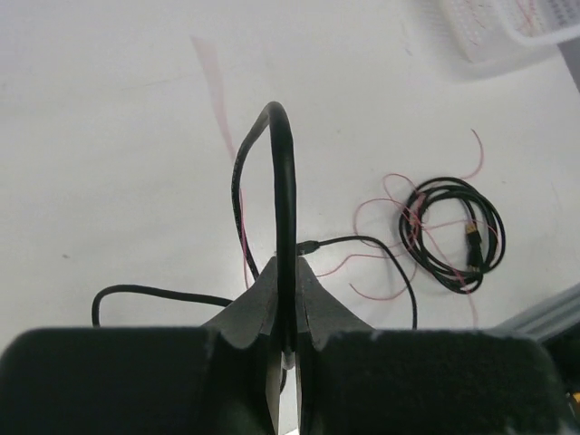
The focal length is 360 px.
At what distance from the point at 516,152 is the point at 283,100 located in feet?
1.235

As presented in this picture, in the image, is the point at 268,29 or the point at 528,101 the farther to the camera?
the point at 528,101

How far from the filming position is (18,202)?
0.391 metres

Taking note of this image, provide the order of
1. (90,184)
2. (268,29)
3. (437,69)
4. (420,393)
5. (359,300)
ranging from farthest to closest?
(437,69), (268,29), (359,300), (90,184), (420,393)

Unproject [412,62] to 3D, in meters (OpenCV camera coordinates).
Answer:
(0.206, -0.256, 0.521)

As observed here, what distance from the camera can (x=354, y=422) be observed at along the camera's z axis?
0.029 metres

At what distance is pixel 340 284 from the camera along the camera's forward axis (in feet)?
1.458

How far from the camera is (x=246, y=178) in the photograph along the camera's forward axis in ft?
1.452

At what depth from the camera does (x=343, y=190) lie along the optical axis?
46.5 cm

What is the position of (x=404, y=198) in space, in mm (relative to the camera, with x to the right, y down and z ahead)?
(175, -44, 480)

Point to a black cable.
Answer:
(288, 181)

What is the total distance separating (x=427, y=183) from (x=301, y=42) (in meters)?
0.267

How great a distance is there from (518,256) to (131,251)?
0.531 metres

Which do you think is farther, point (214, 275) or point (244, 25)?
point (244, 25)

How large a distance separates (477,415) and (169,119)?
1.516 ft

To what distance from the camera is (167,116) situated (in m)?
0.436

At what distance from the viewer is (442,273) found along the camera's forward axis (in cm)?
46.8

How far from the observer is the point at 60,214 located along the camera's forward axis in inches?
15.60
